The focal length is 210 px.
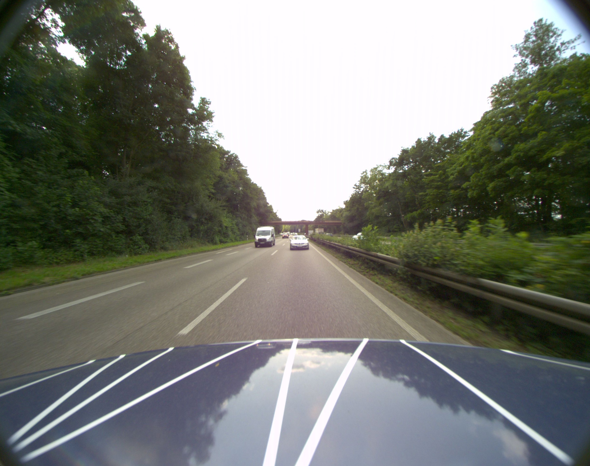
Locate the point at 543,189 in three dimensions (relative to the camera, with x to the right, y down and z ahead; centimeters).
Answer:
(1731, -322, 1449)

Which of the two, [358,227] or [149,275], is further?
[358,227]

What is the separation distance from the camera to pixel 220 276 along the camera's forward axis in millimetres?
8508

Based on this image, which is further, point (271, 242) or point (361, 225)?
point (361, 225)

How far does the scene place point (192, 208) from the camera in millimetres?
24921

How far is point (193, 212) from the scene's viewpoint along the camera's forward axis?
80.7 ft

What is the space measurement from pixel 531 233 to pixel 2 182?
116 feet

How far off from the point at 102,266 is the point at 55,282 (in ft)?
10.1

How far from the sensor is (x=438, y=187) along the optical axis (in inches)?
1102

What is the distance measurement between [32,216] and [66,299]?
644 cm

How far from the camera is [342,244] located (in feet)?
49.3

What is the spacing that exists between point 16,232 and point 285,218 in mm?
68085

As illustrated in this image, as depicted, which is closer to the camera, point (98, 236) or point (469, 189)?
point (98, 236)

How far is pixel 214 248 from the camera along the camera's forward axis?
21.9m

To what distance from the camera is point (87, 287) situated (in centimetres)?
724

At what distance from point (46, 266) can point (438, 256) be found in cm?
1466

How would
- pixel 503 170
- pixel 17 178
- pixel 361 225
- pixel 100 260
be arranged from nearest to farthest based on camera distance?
pixel 17 178 < pixel 100 260 < pixel 503 170 < pixel 361 225

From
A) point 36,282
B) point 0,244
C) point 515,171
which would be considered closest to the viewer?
point 36,282

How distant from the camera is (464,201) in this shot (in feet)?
75.0

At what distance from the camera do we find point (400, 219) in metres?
46.9

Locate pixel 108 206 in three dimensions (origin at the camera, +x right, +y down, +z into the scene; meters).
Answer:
(-11.28, -1.72, 12.47)

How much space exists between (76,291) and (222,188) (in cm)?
3698

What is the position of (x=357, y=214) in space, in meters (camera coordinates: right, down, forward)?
(18.37, -6.38, 62.17)
